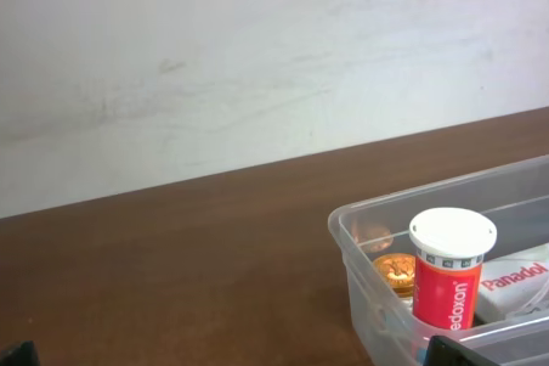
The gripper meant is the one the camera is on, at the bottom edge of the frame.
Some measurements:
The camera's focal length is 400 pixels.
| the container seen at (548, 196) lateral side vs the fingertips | Right. |
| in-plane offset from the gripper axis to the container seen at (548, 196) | Right 24.1 cm, down 4.4 cm. |
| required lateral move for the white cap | Right. |
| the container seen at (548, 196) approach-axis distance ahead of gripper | 20.8 cm. |
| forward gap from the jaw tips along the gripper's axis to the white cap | 8.4 cm. |
